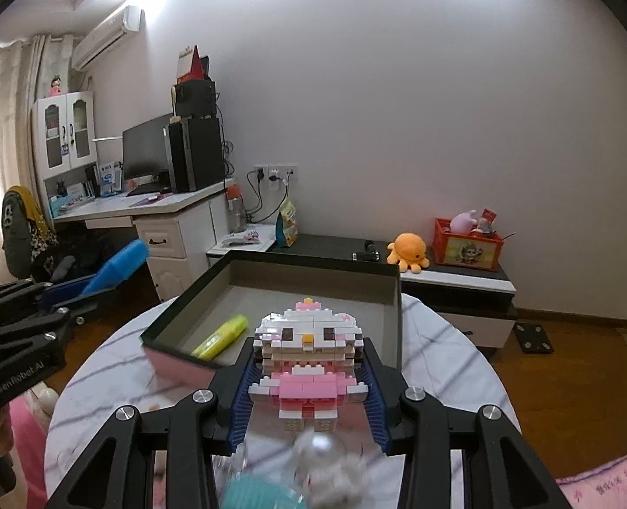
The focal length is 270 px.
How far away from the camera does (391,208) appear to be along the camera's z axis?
134.3 cm

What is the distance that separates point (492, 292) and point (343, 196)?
2.854ft

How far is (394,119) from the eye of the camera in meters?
1.153

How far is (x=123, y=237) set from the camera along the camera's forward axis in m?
1.991

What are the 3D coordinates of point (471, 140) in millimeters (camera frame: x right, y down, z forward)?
(781, -578, 1085)

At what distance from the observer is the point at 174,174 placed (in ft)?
3.835

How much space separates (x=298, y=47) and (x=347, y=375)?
1.499 meters

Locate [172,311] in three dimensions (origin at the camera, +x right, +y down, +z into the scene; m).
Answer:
(-0.182, 0.071, 0.308)

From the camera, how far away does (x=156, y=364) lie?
260 mm

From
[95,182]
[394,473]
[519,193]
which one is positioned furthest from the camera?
[95,182]

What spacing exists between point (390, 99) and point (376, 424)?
136.6cm

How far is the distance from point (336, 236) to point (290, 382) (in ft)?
4.619

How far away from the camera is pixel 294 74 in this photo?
1.162m

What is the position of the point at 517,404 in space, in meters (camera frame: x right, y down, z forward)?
(0.929, 0.644, 0.808)

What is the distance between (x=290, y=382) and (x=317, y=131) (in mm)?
1359

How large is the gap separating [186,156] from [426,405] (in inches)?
52.84

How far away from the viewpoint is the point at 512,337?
1.195 m

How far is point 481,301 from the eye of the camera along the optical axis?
1.043 m

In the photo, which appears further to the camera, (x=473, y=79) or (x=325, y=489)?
(x=473, y=79)

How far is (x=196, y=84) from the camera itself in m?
1.054

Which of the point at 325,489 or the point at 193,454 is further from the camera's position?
the point at 325,489

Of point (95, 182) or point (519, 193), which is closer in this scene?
point (519, 193)

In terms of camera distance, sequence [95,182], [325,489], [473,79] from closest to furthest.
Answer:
[325,489] < [473,79] < [95,182]
